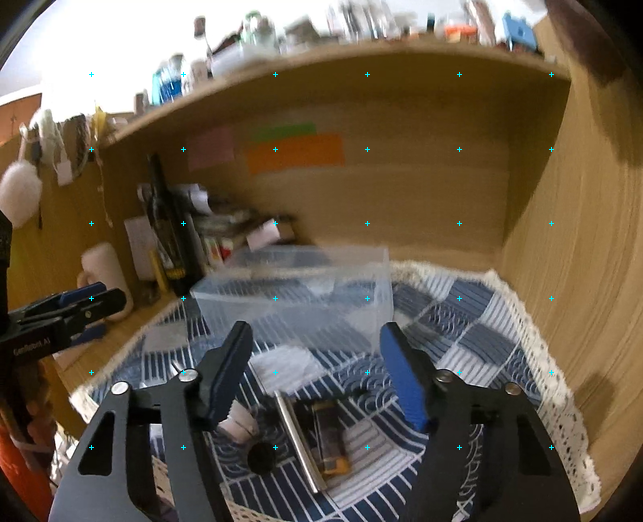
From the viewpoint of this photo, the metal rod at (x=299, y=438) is 0.174 m away.
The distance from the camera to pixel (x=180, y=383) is 0.066 m.
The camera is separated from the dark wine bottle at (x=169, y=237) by 0.392 m.
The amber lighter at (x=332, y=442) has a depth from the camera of 0.177 m.
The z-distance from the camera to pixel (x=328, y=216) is 0.482 m.
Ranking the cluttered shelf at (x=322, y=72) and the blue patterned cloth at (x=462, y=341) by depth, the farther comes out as the blue patterned cloth.
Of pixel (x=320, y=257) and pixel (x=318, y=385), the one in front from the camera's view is pixel (x=318, y=385).
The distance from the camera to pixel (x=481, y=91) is 0.235 m.
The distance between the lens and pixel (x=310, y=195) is 0.474 m.
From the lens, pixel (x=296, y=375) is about 0.263 m away.
